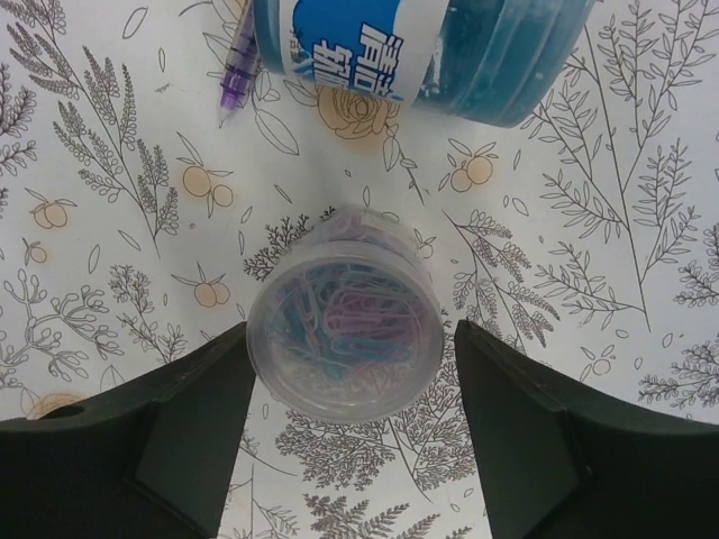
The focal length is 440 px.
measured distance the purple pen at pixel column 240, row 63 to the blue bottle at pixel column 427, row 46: 74 millimetres
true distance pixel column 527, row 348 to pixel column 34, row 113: 215 millimetres
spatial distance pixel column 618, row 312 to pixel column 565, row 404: 129 millimetres
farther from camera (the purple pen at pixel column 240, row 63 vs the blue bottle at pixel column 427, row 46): the purple pen
